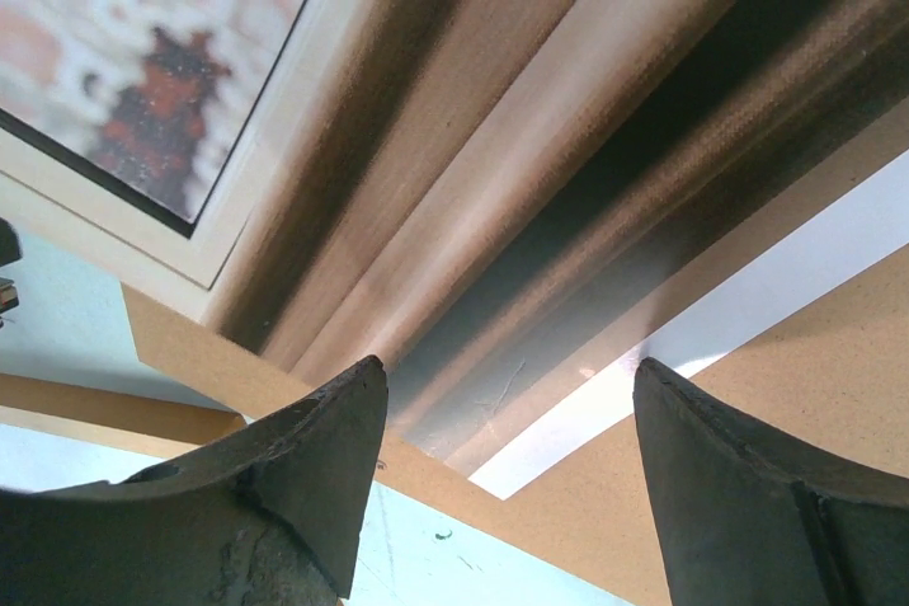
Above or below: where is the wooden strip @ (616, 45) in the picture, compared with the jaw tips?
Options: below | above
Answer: above
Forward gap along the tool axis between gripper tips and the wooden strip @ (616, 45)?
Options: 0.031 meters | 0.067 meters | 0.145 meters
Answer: 0.031 meters
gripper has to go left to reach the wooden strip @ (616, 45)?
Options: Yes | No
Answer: No
